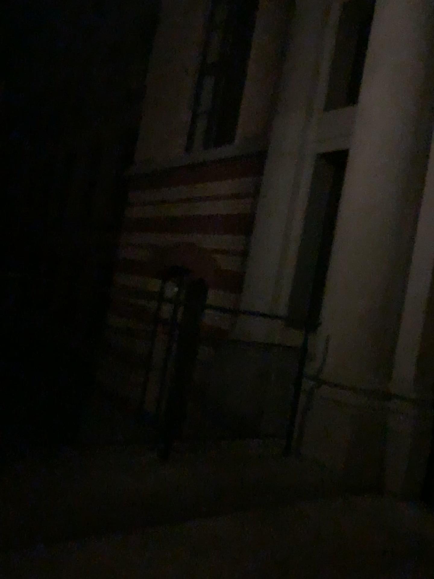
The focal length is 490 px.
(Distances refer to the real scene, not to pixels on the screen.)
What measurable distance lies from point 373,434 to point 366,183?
1.91 meters

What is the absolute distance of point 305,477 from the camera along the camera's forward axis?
3291 mm

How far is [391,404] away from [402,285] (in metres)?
0.94

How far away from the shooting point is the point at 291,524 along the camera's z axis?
9.06 feet

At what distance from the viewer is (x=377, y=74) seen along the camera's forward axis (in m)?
3.89

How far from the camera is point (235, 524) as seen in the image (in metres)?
2.64

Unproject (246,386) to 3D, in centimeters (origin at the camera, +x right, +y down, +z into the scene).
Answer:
(21, 73, 344)

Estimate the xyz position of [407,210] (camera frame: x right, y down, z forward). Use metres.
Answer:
(1.48, -0.56, 3.78)

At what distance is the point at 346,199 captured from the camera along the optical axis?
394cm

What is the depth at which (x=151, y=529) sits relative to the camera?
2.44 metres

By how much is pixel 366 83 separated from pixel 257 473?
10.1ft

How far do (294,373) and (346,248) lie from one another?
3.52 feet

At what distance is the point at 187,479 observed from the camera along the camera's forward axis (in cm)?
283

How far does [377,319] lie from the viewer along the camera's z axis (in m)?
3.73

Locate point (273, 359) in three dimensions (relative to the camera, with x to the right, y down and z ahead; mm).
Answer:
(420, 559, 3572)

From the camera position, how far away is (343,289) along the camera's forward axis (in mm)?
3873
